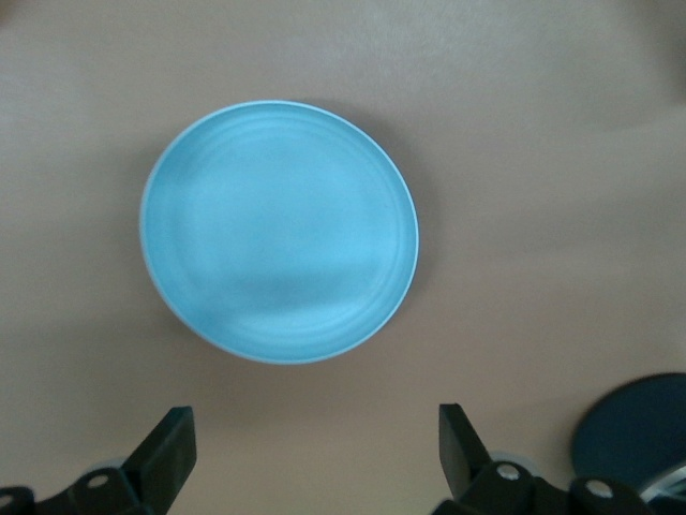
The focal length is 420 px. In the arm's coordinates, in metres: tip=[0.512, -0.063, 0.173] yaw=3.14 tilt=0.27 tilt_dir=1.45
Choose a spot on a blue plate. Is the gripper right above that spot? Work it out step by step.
Blue plate: pixel (280, 236)
Spot straight below the gripper: (335, 254)
Error right in the image ≈ -0.043 m
Error up in the image ≈ 0.015 m
Image right, in the arm's axes = (cos(yaw), sin(yaw)) = (cos(3.14), sin(3.14)) = (-1.000, 0.002)
Image up, in the arm's axes = (-sin(yaw), cos(yaw)) = (-0.002, -1.000)
Move = error right × image right + error up × image up = -0.043 × (-1.000, 0.002) + 0.015 × (-0.002, -1.000) = (0.043, -0.015) m
Goal = tip + move = (0.512, -0.063) + (0.043, -0.015) = (0.555, -0.078) m
Length of the move = √(0.043² + (-0.015)²) = 0.046 m
Lined up (within 0.02 m)? 0.046 ≥ 0.02, so no
